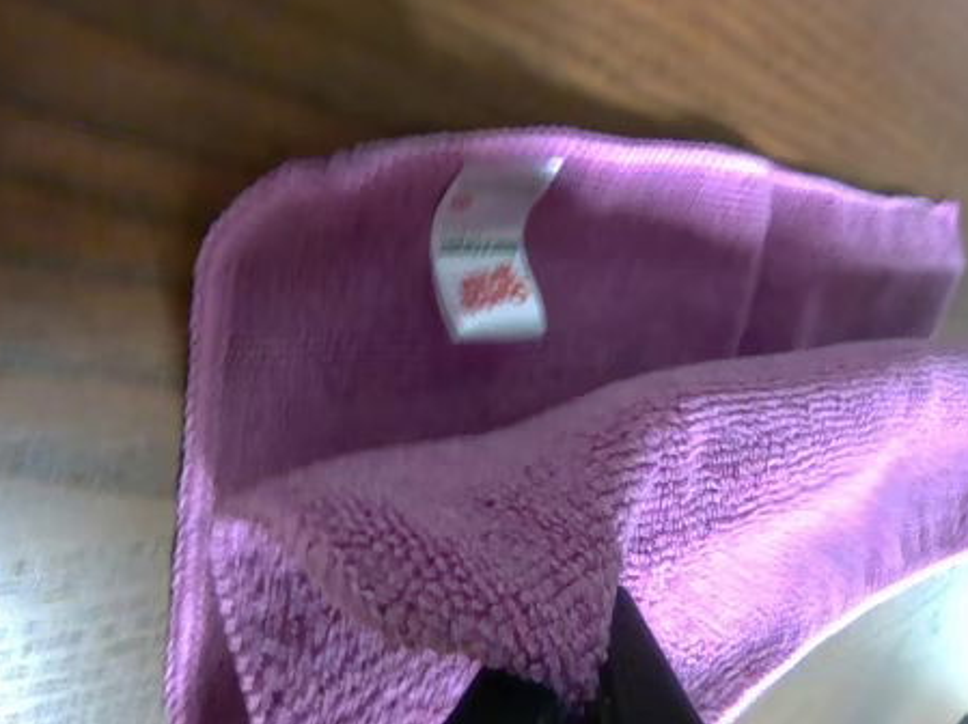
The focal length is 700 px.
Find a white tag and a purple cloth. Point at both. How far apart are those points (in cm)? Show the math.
White tag: at (484, 276), depth ~ 13.2 cm
Purple cloth: at (727, 479), depth ~ 14.3 cm
Gap across the image ~ 6.3 cm
Depth gap = 14.3 - 13.2 = 1.1 cm
Straight-line distance = sqrt(gap across the image**2 + depth gap**2) = sqrt(6.3**2 + 1.1**2) = 6.4 cm
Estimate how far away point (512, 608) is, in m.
0.08
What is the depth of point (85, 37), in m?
0.09
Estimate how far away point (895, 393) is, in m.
0.18
